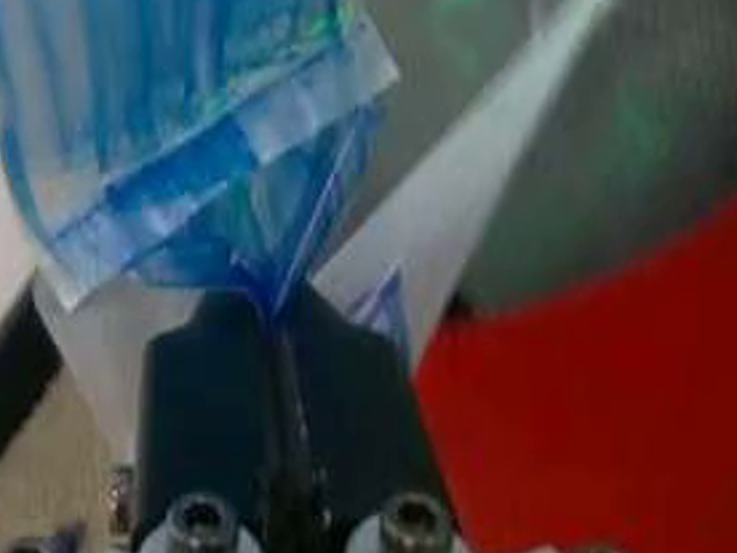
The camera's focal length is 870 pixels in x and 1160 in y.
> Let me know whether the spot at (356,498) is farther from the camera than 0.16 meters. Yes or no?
no
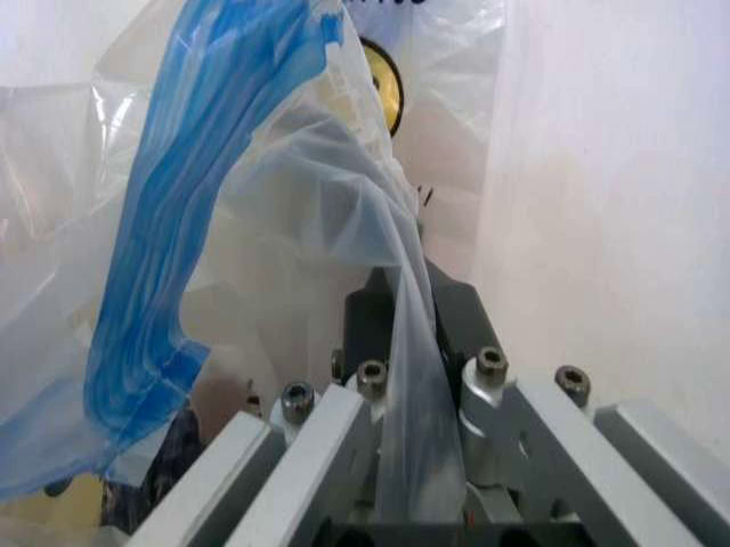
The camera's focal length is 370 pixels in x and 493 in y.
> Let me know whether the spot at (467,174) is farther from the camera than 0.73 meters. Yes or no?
no
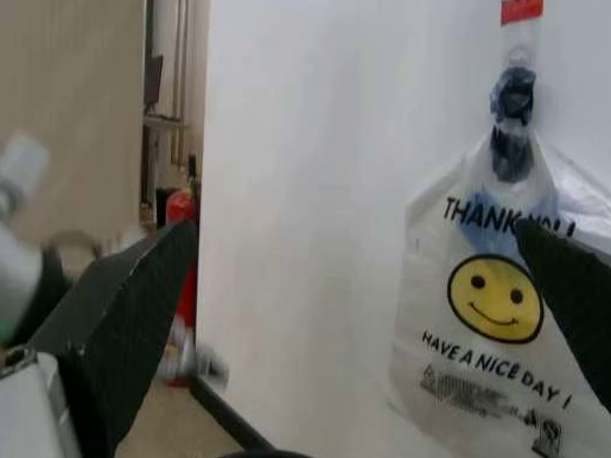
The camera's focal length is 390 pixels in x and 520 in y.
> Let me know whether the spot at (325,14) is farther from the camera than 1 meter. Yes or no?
no
